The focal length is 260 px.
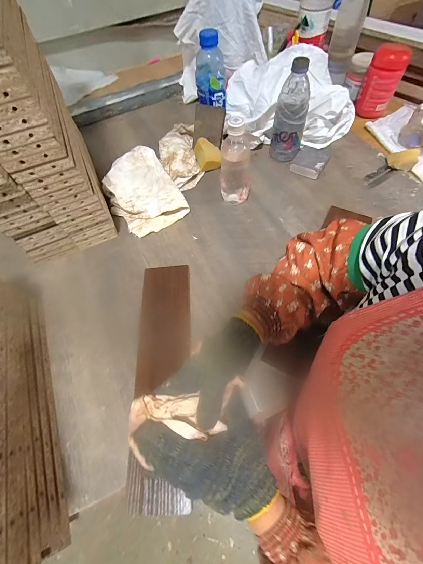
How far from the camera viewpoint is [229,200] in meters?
0.570

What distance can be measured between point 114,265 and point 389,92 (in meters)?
0.817

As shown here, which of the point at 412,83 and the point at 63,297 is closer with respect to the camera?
the point at 63,297

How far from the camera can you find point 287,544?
255mm

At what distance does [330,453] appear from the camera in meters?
0.232

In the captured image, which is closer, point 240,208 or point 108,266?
point 108,266

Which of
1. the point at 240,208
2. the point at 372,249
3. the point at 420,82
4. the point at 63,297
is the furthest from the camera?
the point at 420,82

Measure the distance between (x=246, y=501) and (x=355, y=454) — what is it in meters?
0.136

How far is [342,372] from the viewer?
0.250 meters

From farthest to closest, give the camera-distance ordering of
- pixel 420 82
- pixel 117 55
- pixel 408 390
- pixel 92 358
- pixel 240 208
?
pixel 117 55 → pixel 420 82 → pixel 240 208 → pixel 92 358 → pixel 408 390

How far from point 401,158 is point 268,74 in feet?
1.194

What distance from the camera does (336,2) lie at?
0.936m

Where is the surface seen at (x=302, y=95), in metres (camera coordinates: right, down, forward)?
(0.185, -0.378, 0.522)

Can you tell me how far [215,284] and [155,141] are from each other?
0.484m

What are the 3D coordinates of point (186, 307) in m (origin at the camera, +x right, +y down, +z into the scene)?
(-0.044, 0.045, 0.455)

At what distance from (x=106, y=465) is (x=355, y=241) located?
1.452 ft

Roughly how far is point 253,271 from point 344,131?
0.489 m

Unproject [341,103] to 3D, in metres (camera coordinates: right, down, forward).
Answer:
(0.294, -0.404, 0.582)

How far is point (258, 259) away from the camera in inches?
19.76

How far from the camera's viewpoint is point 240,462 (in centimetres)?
27.9

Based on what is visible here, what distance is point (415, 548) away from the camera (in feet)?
0.549

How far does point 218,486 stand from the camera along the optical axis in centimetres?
28.1

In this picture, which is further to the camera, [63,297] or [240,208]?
[240,208]
